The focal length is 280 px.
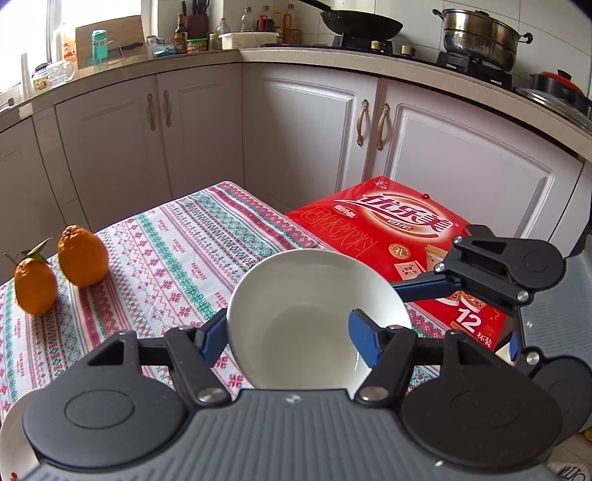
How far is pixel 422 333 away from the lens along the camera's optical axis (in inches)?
12.04

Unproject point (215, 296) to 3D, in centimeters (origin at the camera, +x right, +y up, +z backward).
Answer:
(-10.0, -6.1, -34.2)

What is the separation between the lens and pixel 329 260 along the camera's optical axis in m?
0.192

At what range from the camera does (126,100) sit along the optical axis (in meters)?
0.715

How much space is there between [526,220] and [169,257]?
0.793m

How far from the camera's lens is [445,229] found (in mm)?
512

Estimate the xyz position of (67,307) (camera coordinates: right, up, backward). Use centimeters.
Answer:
(-32.6, -8.5, -29.3)

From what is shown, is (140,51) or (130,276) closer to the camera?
(130,276)

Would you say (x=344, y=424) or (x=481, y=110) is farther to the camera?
(x=481, y=110)

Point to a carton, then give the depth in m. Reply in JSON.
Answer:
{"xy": [388, 236], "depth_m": 0.476}

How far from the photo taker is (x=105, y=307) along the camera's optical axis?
0.304m

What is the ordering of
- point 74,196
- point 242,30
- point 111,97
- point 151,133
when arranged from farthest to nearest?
point 242,30 > point 151,133 > point 74,196 > point 111,97

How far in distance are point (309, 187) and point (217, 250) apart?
0.676 m

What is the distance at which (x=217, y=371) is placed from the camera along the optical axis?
26.4 centimetres

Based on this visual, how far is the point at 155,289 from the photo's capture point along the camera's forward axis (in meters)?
0.340

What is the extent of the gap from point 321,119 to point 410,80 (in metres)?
0.353

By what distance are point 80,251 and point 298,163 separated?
84.5cm

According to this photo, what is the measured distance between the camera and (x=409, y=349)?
0.082 metres
